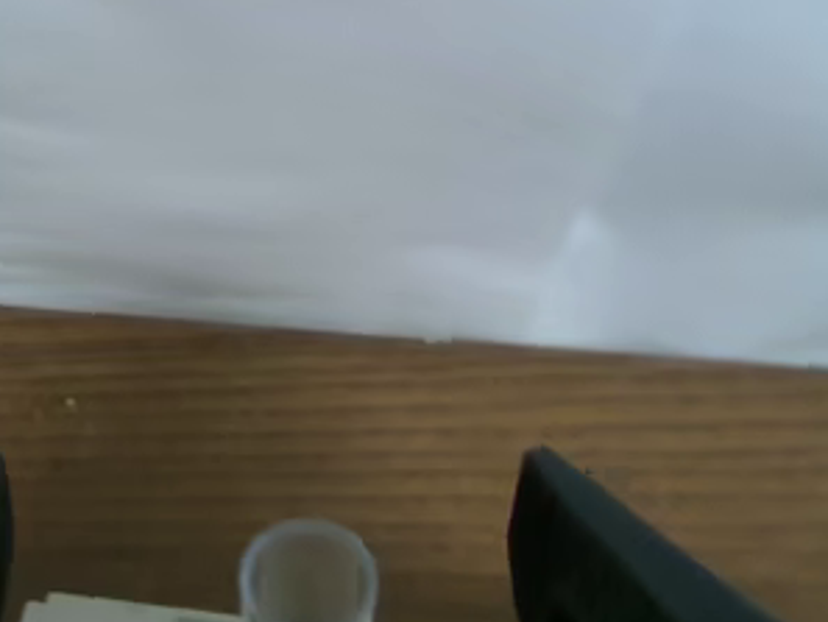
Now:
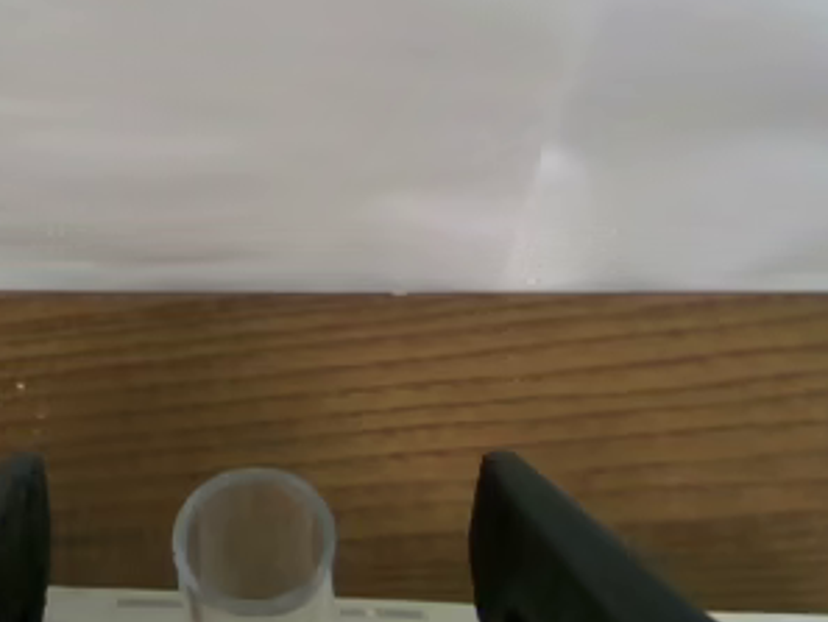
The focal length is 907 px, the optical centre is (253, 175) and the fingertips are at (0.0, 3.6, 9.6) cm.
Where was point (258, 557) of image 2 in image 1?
[311, 596]
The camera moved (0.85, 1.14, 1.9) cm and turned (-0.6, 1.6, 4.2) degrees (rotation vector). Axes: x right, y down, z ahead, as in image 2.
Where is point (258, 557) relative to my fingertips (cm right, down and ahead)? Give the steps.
Same point in image 1: (311, 596)
Lens distortion: small
With the camera's turn undone = (311, 596) rotated by (0.6, -1.6, -4.2) degrees = (316, 579)
Disparity in x = 316 - 258 = 58 px
Pixels from centre = 316 - 253 = 63 px
Depth = (focal length * move right - pixels from centre * move ahead) / disparity = (907 * 0.85 - 63 * 1.9) / 58 = (770.95 - 119.7) / 58 = 651.25 / 58 = 11.2 cm
Right of the camera = (x - centre x) * depth / focal length = (258 - 253) * 11.2 / 907 = 0.1 cm
Down from the camera = (y - centre y) * depth / focal length = (557 - 175) * 11.2 / 907 = 4.7 cm
From the fingertips = (right, down, depth) - fingertips = (0.1, 4.7, 11.2) - (0.0, 3.6, 9.6) = (0.1, 1.1, 1.6) cm
Would the fingertips close on that exact spot? maybe
